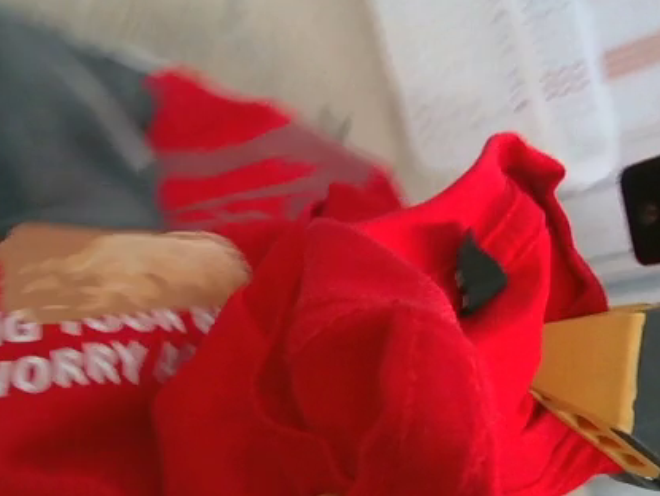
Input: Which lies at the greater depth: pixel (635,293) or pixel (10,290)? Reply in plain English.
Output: The farther one is pixel (635,293).
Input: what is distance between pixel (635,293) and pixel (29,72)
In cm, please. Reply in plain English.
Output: About 61.7 cm, straight-line.
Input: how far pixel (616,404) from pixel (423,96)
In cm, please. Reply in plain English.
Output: approx 29.9 cm
